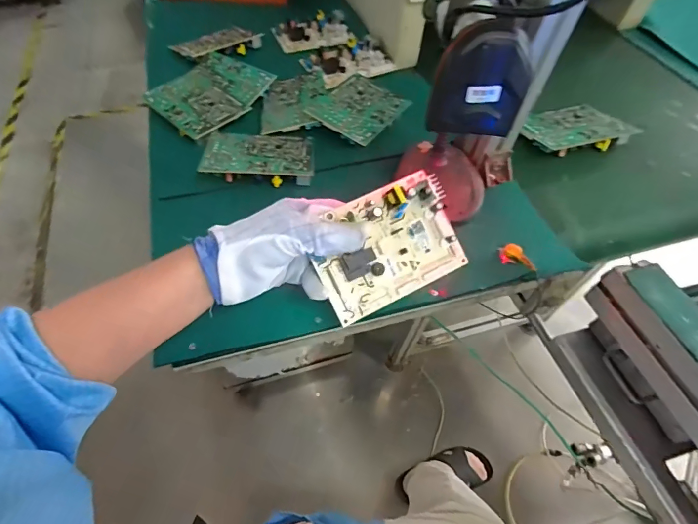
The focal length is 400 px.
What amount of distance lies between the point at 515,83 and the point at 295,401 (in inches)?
39.41

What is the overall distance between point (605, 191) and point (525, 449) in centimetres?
76.9

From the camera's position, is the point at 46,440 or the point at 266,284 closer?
the point at 46,440

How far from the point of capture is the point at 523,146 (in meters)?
0.56

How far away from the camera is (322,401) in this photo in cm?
112.3

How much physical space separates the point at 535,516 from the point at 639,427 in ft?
2.24

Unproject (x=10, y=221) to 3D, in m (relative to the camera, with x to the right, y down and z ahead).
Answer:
(-1.199, -0.144, 1.297)

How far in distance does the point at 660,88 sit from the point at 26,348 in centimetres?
84.3

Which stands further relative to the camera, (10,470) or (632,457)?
(632,457)

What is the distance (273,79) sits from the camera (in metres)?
0.59

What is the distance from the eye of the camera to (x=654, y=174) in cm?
55.4

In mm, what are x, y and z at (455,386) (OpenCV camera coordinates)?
(298, 355, 1158)

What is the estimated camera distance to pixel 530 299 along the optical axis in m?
0.49

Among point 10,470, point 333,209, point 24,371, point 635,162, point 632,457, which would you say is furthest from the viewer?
point 635,162

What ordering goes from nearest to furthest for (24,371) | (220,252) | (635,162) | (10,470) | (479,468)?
(10,470) < (24,371) < (220,252) < (635,162) < (479,468)

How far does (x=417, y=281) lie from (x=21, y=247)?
1516 millimetres

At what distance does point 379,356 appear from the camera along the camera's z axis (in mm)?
1121

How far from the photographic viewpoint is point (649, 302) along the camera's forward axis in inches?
15.91

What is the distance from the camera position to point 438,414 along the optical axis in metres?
1.07

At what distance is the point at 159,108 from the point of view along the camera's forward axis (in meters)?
0.53

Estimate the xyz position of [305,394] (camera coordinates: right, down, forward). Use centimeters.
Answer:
(-12.8, 37.9, 112.2)

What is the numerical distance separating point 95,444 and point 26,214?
921 mm

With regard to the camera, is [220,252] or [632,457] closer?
[220,252]
